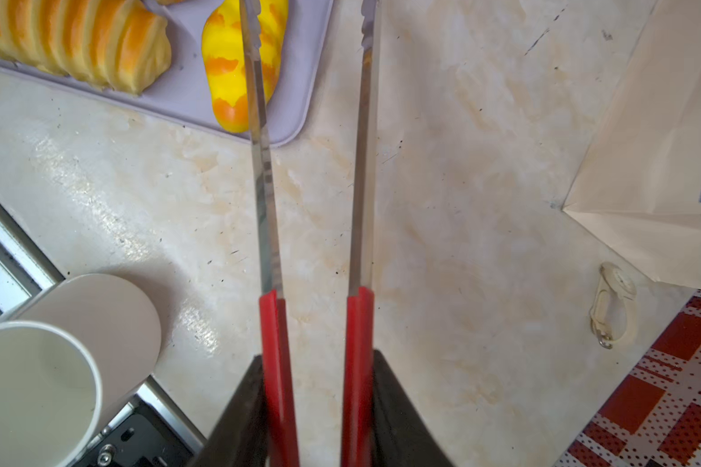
> If the robot kept only the left half of the image, would the part of the tray seen at (174, 98) still be visible?
yes
> Bucketing x into two bins where bin 0 is the left half, which does the part of the tray seen at (174, 98) fall in, column 0 or column 1?
column 0
